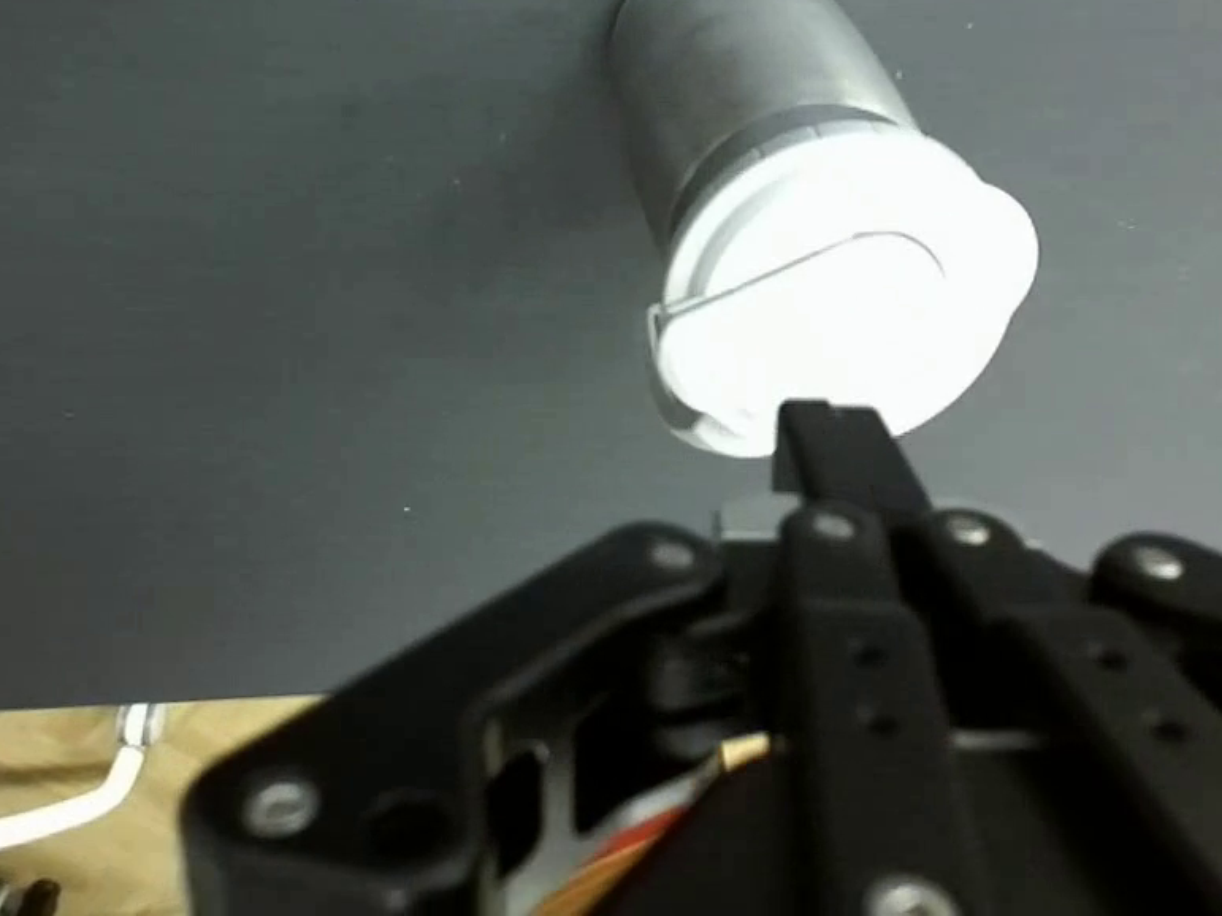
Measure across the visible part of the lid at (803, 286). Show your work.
Physical size ≈ 9.8 cm
Endpoints: (651, 311), (1037, 250)
Apparent size = √((1037 − 651)² + (311 − 250)²) = 391 px
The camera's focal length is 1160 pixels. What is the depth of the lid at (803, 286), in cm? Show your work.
Distance from the camera = focal length × physical size / apparent size = 1160 × 9.8 / 391 = 29.1 cm
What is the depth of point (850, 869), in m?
0.071
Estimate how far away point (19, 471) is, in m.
0.583
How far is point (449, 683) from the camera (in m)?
0.099
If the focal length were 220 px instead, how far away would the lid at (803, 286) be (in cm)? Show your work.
Distance from the camera = focal length × physical size / apparent size = 220 × 9.8 / 391 = 5.5 cm
